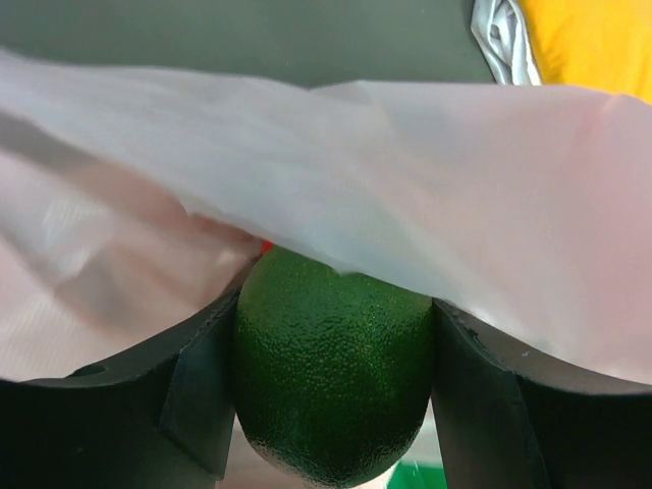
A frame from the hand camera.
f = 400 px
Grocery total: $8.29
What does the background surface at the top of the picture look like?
A plain grey surface
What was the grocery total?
The grocery total was $8.29.
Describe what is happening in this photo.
Two dark gripper fingers are holding a rounded, dark green object with a bumpy skin that looks like an avocado. A thin, whitish translucent plastic bag is spread around and partly over it. Something yellow and a bit of pale fabric or cord are at the top right, on a grey surface.
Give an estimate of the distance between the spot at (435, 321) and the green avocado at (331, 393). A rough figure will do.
4 cm.
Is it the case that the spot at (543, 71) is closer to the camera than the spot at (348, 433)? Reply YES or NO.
NO.
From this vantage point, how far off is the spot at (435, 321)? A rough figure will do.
12 cm.
